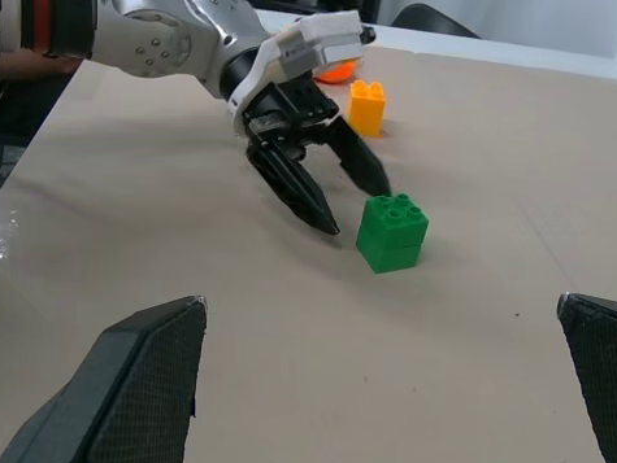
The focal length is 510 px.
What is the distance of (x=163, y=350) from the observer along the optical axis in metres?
0.078

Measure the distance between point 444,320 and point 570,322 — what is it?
212mm

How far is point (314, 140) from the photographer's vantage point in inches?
14.51

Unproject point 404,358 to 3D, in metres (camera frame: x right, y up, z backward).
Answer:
(0.052, -0.069, -0.272)

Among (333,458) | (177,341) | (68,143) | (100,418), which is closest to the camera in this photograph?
(100,418)

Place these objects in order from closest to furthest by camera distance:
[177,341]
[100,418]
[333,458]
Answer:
[100,418] < [177,341] < [333,458]

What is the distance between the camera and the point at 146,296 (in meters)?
0.287

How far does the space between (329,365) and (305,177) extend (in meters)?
0.127

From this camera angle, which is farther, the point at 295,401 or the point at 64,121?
the point at 64,121

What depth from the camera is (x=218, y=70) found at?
14.45 inches

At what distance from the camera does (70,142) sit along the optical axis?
0.400 meters

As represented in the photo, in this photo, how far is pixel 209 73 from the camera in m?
0.374

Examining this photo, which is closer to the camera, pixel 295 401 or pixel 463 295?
pixel 295 401

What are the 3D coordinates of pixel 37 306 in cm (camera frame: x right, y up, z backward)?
(-14.2, -4.0, -27.3)

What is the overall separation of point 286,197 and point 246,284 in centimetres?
6.8

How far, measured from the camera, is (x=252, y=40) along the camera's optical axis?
360 millimetres

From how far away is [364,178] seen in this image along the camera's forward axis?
0.378m

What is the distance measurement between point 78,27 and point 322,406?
0.263m

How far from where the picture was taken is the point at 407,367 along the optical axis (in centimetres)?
26.7

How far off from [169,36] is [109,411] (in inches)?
12.76

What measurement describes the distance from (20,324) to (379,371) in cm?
18.4

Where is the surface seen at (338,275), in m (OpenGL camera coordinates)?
(0.019, -0.028, -0.319)

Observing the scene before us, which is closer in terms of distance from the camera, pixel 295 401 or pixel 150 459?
pixel 150 459
